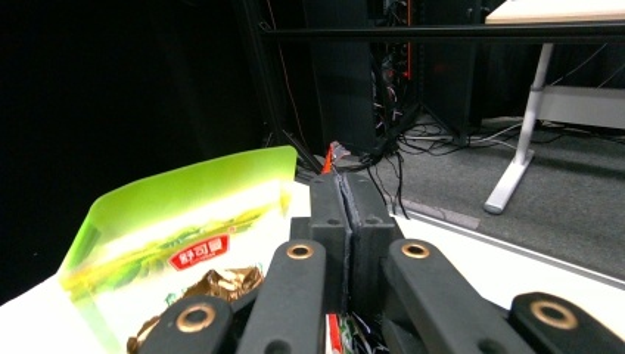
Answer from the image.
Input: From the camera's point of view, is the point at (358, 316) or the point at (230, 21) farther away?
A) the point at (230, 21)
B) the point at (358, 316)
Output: A
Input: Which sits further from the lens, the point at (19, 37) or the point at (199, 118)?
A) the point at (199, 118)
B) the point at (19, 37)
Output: A
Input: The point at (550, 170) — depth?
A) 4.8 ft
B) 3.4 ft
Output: A
